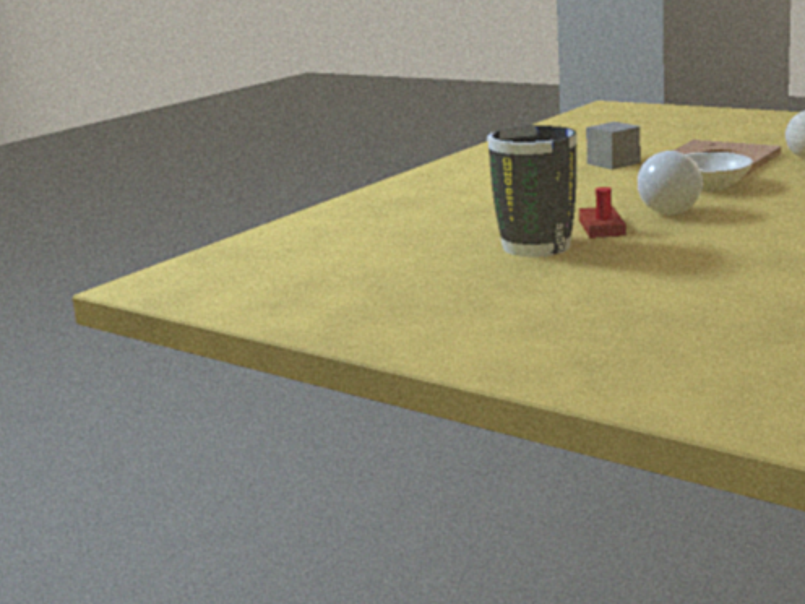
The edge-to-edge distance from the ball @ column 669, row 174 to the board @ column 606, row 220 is 0.03 meters.
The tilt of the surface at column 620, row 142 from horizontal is 90 degrees.
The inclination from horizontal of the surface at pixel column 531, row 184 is 88 degrees.
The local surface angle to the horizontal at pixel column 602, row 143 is 90 degrees.
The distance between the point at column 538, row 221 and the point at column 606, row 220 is 0.10 meters.
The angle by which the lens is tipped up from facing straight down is 70 degrees.
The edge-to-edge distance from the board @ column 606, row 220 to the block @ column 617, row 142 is 0.21 meters.
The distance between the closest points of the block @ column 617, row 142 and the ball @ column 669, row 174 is 0.18 meters.
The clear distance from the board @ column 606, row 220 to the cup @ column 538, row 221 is 0.02 meters.
